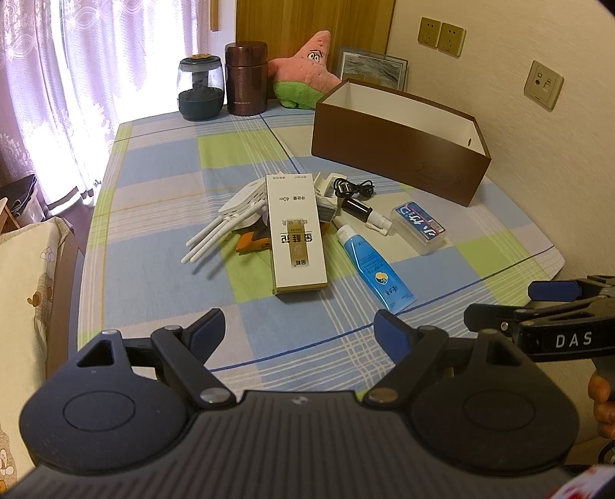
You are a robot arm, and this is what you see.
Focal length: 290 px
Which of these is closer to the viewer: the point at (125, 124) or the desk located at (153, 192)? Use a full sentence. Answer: The nearer to the camera, of the point at (125, 124) and the desk located at (153, 192), is the desk located at (153, 192).
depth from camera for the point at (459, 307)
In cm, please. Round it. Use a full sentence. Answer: The distance between the lens and the point at (459, 307) is 34 cm.
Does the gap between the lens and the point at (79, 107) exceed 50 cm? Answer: yes
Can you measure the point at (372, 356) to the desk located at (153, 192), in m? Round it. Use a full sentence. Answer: The 3D distance between the point at (372, 356) and the desk located at (153, 192) comes to 0.43 m.
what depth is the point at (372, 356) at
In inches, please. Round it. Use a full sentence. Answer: The distance from the camera to the point at (372, 356) is 12 in.
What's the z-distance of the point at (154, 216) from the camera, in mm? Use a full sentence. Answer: The point at (154, 216) is at a depth of 409 mm.
